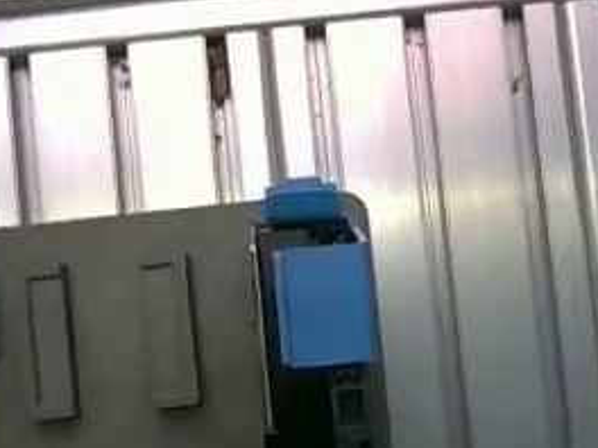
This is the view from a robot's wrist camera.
Camera-to-pixel (574, 433) range?
349 mm.
Camera-to-pixel (315, 383) range?
197 mm.
Camera-to-pixel (524, 105) range?
370 mm.
Camera-to-pixel (37, 41) range?
367 mm.
Camera-to-pixel (481, 195) range?
361 mm.
Camera-to-pixel (474, 21) range?
368 mm.
Camera-to-pixel (21, 220) range?
358 mm.
In the actual world, pixel (315, 383) is how far from pixel (21, 220)?
201 mm.
